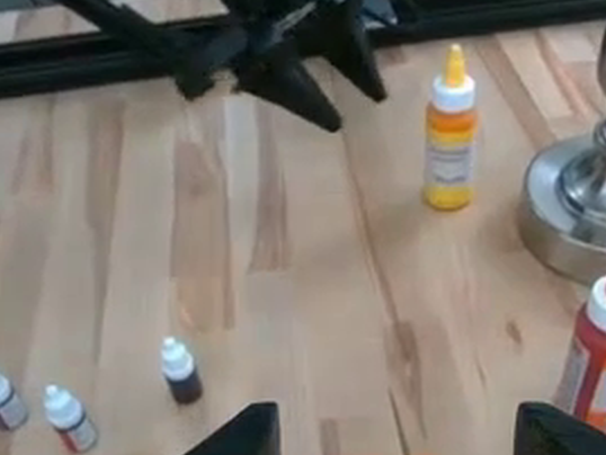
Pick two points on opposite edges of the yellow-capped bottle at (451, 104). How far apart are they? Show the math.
Actual size: about 11.3 cm
Edges: (449, 208), (453, 46)
Size in the image = sqrt((453 - 449)^2 + (208 - 46)^2) = 162 px
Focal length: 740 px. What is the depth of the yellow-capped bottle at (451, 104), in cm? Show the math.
Depth = focal length * actual size / size in the image = 740 * 11.3 / 162 = 51.6 cm
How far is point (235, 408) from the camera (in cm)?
43.0
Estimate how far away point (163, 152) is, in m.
0.608
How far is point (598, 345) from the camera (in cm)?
35.2
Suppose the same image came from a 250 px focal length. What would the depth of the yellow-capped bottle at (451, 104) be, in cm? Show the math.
Depth = focal length * actual size / size in the image = 250 * 11.3 / 162 = 17.4 cm
